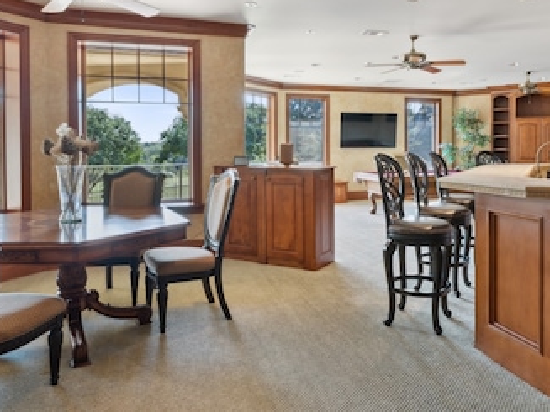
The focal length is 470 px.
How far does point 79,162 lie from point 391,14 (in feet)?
11.0

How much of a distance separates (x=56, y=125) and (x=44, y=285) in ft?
5.27

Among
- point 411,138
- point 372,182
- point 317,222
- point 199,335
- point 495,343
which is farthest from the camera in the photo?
point 411,138

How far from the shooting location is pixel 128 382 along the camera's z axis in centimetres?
258

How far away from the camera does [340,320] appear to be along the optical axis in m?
3.35

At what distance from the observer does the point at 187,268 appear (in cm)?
316

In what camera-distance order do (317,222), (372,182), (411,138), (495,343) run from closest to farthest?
(495,343)
(317,222)
(372,182)
(411,138)

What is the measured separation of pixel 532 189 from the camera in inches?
81.0

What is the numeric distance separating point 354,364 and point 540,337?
970 millimetres

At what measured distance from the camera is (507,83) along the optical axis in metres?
9.65

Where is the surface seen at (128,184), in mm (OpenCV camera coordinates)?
(-1193, -200, 3994)

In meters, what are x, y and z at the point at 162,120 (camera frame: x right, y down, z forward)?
(-1.29, -1.01, 5.48)

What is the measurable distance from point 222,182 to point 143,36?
261 cm

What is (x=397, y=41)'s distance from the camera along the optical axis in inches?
231

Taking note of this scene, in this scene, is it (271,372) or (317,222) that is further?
(317,222)

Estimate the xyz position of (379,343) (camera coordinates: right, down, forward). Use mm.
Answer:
(647, 826, 2940)

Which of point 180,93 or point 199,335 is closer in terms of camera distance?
point 199,335

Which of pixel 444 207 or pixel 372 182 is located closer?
pixel 444 207

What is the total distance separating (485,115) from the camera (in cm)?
1068

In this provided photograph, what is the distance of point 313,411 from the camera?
225cm

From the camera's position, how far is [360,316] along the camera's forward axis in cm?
340

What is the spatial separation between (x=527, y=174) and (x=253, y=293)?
2.35 meters

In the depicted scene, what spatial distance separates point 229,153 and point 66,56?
196 cm
